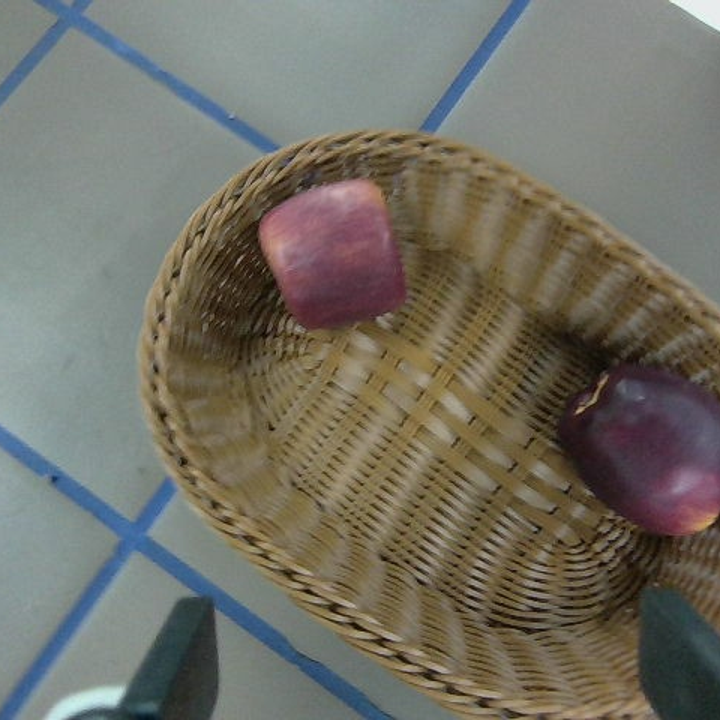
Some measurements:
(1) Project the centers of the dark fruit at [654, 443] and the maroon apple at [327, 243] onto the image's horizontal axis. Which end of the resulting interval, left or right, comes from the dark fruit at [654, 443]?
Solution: right
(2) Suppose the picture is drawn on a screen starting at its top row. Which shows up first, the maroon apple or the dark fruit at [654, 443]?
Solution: the maroon apple
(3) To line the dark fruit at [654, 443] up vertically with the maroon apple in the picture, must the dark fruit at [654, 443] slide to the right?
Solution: no
